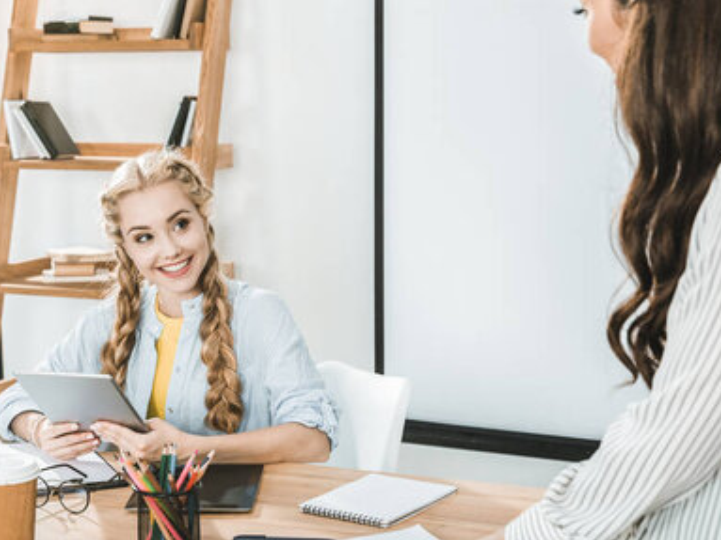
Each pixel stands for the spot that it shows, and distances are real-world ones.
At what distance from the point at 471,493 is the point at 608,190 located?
4.42ft

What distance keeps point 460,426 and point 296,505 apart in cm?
145

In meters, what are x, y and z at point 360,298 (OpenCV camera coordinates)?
(0.00, 0.08, 3.07)

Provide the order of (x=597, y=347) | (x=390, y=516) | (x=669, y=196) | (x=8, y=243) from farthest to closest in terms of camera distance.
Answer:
(x=8, y=243) > (x=597, y=347) > (x=390, y=516) > (x=669, y=196)

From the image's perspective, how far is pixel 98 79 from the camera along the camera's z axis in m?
3.34

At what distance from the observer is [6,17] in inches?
137

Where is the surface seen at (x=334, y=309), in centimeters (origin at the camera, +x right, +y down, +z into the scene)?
(-8, 12, 312)

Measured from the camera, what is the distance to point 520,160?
2.83m

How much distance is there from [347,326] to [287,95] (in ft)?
2.29

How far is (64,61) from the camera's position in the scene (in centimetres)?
337

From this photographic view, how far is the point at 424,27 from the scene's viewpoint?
9.49 feet

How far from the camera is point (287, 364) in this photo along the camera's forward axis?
6.79ft

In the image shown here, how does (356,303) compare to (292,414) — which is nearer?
(292,414)

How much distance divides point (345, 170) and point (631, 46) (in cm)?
203

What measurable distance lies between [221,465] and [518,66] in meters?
1.52

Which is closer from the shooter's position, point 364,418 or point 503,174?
point 364,418

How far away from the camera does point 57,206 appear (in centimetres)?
347

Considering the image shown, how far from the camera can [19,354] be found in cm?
362

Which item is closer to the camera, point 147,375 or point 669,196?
point 669,196

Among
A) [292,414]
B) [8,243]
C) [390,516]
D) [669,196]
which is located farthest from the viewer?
[8,243]

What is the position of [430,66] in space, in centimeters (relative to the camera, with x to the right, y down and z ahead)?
(19, -55, 290)

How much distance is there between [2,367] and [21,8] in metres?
1.24

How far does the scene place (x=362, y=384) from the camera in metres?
2.14
